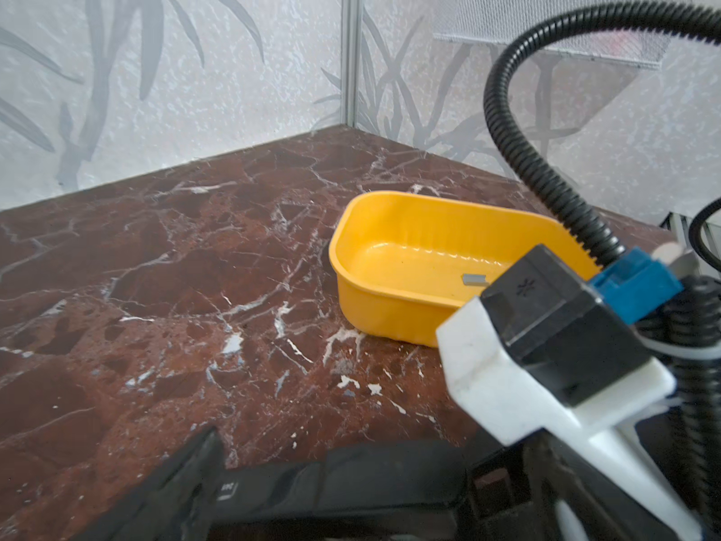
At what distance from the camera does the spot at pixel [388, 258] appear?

35.5 centimetres

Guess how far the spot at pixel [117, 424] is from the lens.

20.9 centimetres

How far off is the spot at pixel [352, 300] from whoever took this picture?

24.6 centimetres

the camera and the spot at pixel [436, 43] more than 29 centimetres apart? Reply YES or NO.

YES

